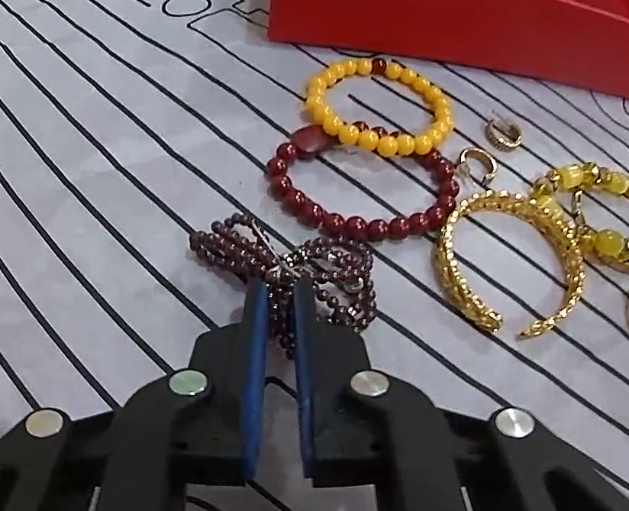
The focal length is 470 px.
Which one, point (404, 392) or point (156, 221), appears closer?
point (404, 392)

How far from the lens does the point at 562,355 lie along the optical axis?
0.146m

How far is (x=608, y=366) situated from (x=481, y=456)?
108mm

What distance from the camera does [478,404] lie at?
134 millimetres

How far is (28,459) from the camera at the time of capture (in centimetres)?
5.9

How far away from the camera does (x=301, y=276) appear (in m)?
0.142

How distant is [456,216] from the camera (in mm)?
161

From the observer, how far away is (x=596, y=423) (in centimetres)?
13.4

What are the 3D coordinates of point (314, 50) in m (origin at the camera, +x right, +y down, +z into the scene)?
(0.001, -0.095, 0.203)

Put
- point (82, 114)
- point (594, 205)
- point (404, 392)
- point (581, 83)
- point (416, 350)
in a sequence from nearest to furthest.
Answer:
point (404, 392), point (416, 350), point (82, 114), point (594, 205), point (581, 83)

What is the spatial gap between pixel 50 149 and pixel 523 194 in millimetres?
188

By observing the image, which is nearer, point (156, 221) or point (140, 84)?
point (156, 221)

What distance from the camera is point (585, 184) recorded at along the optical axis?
18.6cm

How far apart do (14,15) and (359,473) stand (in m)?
0.258

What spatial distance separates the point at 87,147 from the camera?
0.157 meters

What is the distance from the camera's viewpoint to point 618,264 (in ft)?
0.555

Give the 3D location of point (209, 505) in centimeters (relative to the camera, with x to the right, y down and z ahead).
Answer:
(-2.6, 6.7, 11.0)

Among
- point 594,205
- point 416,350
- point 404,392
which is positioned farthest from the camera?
point 594,205

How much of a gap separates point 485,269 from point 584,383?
0.057 m

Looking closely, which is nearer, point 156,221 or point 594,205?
point 156,221

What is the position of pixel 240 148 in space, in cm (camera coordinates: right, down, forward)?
(-2.7, -3.9, 16.8)

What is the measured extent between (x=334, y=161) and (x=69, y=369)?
0.117m

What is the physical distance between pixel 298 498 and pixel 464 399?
0.185ft
